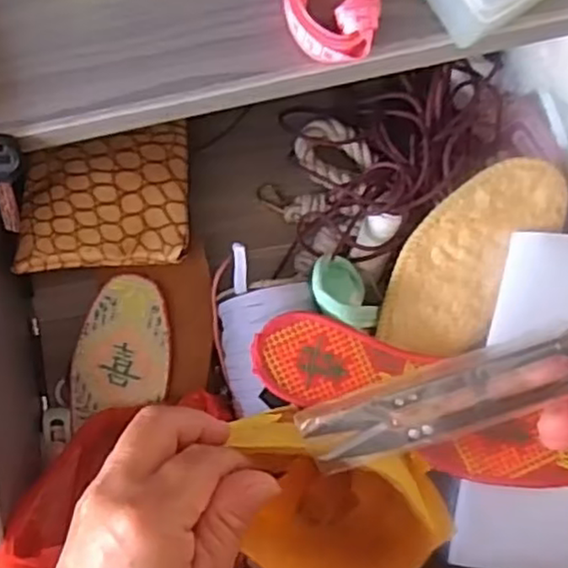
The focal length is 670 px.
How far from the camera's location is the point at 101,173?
0.466 m

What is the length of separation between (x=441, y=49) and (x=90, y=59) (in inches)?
6.31

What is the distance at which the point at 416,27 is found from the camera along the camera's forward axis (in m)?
0.341

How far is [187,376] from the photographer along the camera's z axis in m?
0.468

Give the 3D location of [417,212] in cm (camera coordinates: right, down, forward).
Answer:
(8.1, -4.2, 47.8)

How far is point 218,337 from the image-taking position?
469 millimetres

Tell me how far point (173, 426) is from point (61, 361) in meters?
0.260

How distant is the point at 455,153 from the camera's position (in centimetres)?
48.0

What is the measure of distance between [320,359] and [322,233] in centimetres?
10.9

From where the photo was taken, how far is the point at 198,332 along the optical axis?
1.548 feet

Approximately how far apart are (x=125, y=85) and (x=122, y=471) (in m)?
0.188

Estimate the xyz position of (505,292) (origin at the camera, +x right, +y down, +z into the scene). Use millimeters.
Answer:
(132, 10, 464)

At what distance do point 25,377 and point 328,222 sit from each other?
245 millimetres

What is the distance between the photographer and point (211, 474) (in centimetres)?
25.1

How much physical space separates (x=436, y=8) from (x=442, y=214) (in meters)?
0.156

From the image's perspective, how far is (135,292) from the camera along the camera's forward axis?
0.463m

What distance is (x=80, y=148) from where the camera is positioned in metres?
0.473

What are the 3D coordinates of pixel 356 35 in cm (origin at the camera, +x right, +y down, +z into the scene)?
(2.7, -10.4, 32.3)
